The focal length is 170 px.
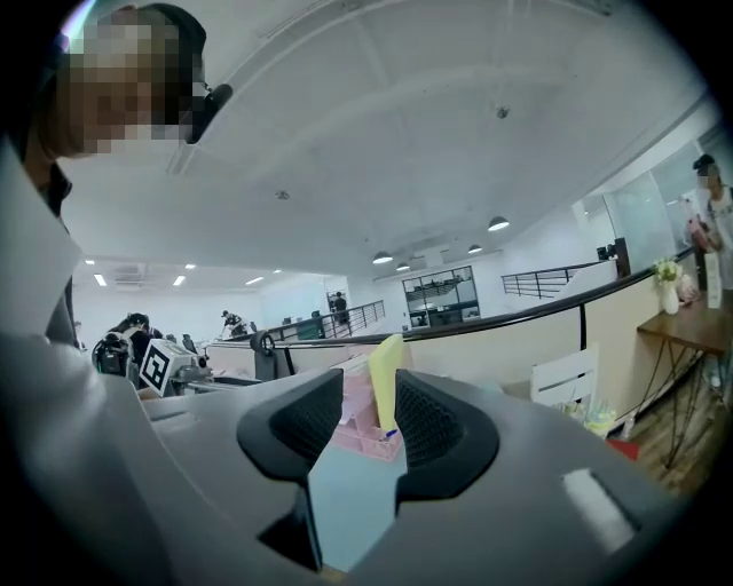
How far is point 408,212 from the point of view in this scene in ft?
14.882

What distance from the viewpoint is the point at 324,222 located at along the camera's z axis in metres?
4.092

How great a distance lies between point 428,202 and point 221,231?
471.5cm

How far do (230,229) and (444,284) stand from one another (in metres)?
6.783

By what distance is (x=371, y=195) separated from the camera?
3.561 m

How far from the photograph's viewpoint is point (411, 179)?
327.9 cm

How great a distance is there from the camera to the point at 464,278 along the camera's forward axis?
6.230 metres

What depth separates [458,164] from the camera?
2.929 m

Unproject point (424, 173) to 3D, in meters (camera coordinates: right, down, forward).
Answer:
(1.174, -2.360, 3.148)

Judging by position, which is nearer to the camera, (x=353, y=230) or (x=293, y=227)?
(x=293, y=227)

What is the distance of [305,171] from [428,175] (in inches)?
98.82

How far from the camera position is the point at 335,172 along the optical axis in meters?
2.705

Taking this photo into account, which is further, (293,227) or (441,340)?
(293,227)

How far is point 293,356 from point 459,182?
4.704m

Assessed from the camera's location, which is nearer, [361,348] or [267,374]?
[361,348]

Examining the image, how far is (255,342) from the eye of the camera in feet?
3.573

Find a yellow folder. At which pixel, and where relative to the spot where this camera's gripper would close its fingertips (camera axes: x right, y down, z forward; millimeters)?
(386, 383), offset (61, 233, 359)

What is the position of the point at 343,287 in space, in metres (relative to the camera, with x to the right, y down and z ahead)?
(-0.865, 0.051, 5.928)
